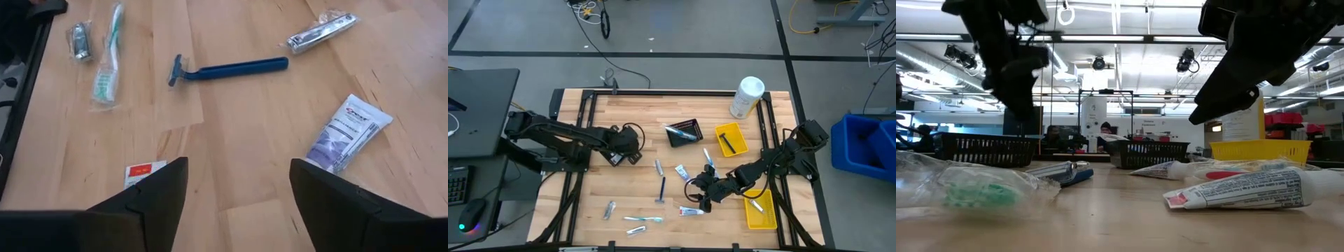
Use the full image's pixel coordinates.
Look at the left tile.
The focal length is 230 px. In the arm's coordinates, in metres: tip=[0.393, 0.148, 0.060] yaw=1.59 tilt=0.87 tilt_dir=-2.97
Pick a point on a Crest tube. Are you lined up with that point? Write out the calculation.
Crest tube: pixel (346, 129)
Going straight down, the gripper lands at: (252, 196)
Error right in the picture ≈ 0.073 m
Error up in the picture ≈ 0.043 m
Picture right, in the arm's axes = (cos(yaw), sin(yaw)) = (cos(1.59), sin(1.59)) = (-0.019, 1.000)
Picture up, in the arm's axes = (-sin(yaw), cos(yaw)) = (-1.000, -0.019)
Move = error right * picture right + error up * picture up = 0.073 * (-0.019, 1.000) + 0.043 * (-1.000, -0.019) = (-0.044, 0.072) m
Target = tip + move = (0.393, 0.148) + (-0.044, 0.072) = (0.349, 0.220) m
Length of the move = sqrt((-0.044)^2 + 0.072^2) = 0.084 m
Lined up (within 0.02 m)? 0.084 >= 0.02, so no
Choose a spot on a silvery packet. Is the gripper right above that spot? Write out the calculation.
Silvery packet: pixel (322, 31)
Going straight down, the gripper lands at: (252, 196)
Error right in the picture ≈ 0.077 m
Error up in the picture ≈ 0.152 m
Picture right, in the arm's axes = (cos(yaw), sin(yaw)) = (cos(1.59), sin(1.59)) = (-0.019, 1.000)
Picture up, in the arm's axes = (-sin(yaw), cos(yaw)) = (-1.000, -0.019)
Move = error right * picture right + error up * picture up = 0.077 * (-0.019, 1.000) + 0.152 * (-1.000, -0.019) = (-0.153, 0.074) m
Target = tip + move = (0.393, 0.148) + (-0.153, 0.074) = (0.240, 0.222) m
Length of the move = sqrt((-0.153)^2 + 0.074^2) = 0.170 m
Lined up (within 0.02 m)? 0.170 >= 0.02, so no
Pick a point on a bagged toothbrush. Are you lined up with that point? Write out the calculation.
Bagged toothbrush: pixel (108, 66)
Going straight down, the gripper lands at: (252, 196)
Error right in the picture ≈ -0.151 m
Error up in the picture ≈ 0.144 m
Picture right, in the arm's axes = (cos(yaw), sin(yaw)) = (cos(1.59), sin(1.59)) = (-0.019, 1.000)
Picture up, in the arm's axes = (-sin(yaw), cos(yaw)) = (-1.000, -0.019)
Move = error right * picture right + error up * picture up = -0.151 * (-0.019, 1.000) + 0.144 * (-1.000, -0.019) = (-0.141, -0.154) m
Target = tip + move = (0.393, 0.148) + (-0.141, -0.154) = (0.252, -0.006) m
Length of the move = sqrt((-0.141)^2 + (-0.154)^2) = 0.209 m
Lined up (within 0.02 m)? 0.209 >= 0.02, so no
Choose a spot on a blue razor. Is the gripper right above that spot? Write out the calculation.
Blue razor: pixel (227, 68)
Going straight down, the gripper lands at: (252, 196)
Error right in the picture ≈ -0.017 m
Error up in the picture ≈ 0.119 m
Picture right, in the arm's axes = (cos(yaw), sin(yaw)) = (cos(1.59), sin(1.59)) = (-0.019, 1.000)
Picture up, in the arm's axes = (-sin(yaw), cos(yaw)) = (-1.000, -0.019)
Move = error right * picture right + error up * picture up = -0.017 * (-0.019, 1.000) + 0.119 * (-1.000, -0.019) = (-0.119, -0.019) m
Target = tip + move = (0.393, 0.148) + (-0.119, -0.019) = (0.274, 0.129) m
Length of the move = sqrt((-0.119)^2 + (-0.019)^2) = 0.121 m
Lined up (within 0.02 m)? 0.121 >= 0.02, so no
